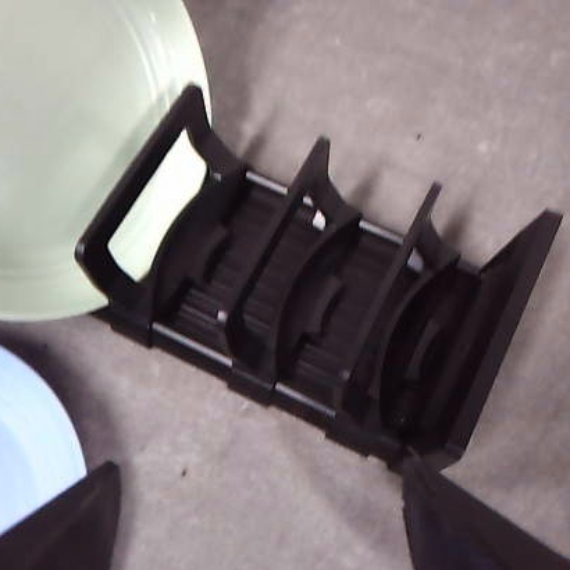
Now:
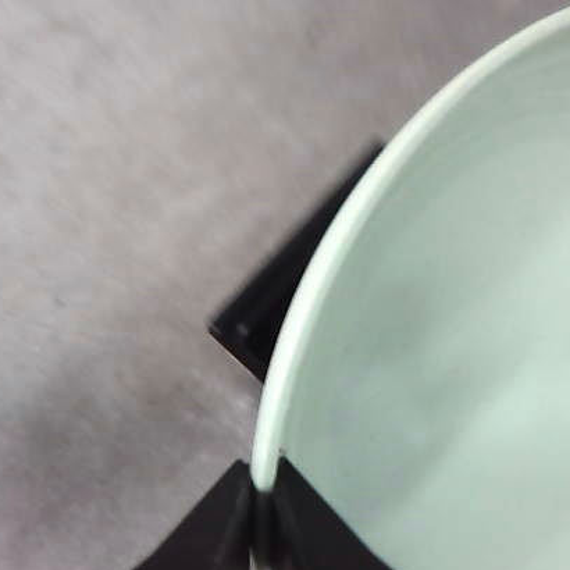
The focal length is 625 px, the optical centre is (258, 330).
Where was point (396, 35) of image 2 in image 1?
out of view
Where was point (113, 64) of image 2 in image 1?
out of view
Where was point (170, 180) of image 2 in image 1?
out of view
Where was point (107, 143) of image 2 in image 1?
out of view
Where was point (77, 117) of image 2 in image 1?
out of view
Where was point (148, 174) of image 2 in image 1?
out of view
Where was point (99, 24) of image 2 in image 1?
out of view
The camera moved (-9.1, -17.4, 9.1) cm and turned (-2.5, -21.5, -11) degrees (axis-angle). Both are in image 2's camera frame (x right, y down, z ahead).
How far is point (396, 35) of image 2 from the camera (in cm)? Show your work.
Match in image 1: out of view, so can't triangulate
Depth ≈ 39.3 cm
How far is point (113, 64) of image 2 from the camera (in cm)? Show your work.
Match in image 1: out of view, so can't triangulate
Depth ≈ 45.9 cm
